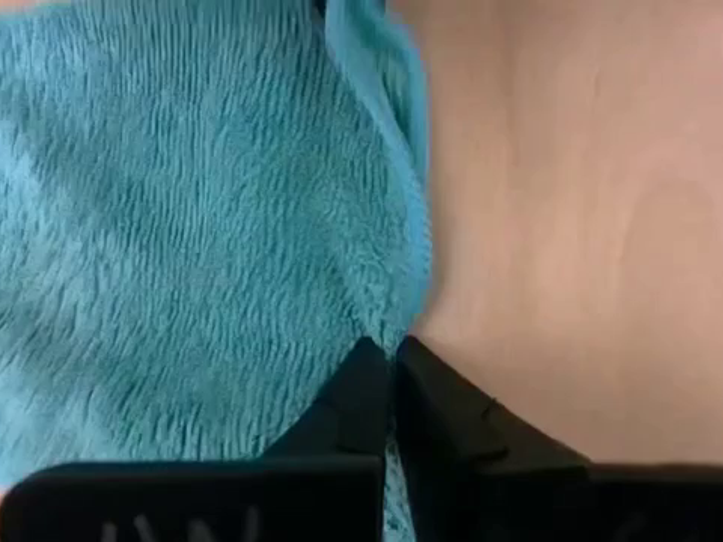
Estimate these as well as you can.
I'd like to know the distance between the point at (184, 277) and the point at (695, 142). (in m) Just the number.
0.116
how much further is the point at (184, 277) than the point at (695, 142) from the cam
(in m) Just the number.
0.030
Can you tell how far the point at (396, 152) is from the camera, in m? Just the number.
0.112
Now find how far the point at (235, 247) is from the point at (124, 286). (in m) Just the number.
0.033
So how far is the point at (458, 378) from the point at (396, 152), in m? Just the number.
0.055
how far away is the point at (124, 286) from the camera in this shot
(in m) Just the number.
0.126
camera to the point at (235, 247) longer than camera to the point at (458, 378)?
Yes.
